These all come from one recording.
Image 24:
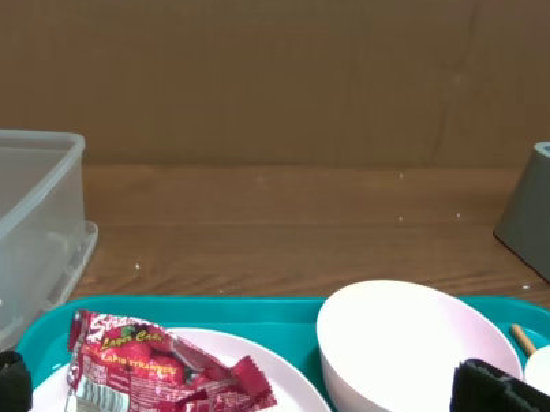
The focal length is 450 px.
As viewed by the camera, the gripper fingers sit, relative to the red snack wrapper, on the right.
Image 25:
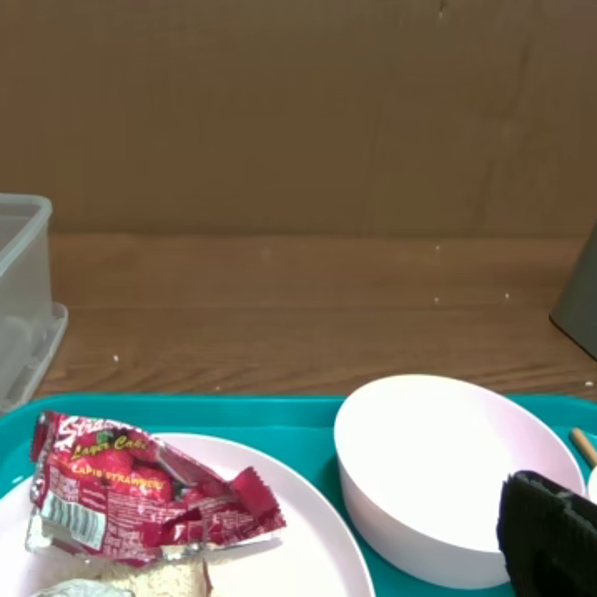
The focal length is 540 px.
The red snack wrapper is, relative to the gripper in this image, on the left.
